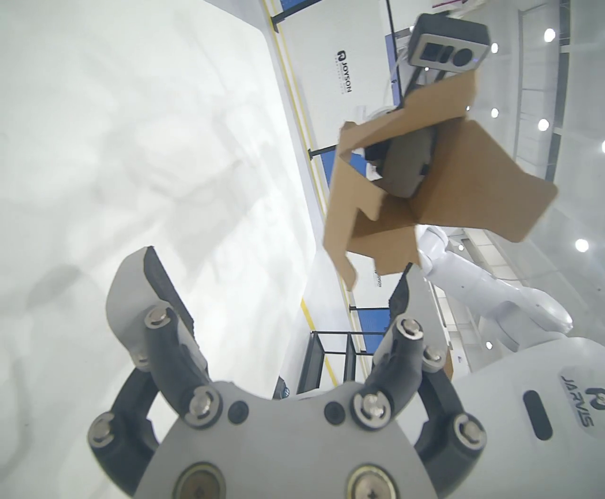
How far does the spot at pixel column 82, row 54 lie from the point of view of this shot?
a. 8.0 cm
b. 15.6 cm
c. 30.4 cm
b.

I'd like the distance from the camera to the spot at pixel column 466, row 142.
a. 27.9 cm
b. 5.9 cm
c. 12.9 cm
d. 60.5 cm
c.

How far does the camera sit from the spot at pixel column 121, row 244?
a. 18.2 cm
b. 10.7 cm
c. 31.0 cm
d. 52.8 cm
a.

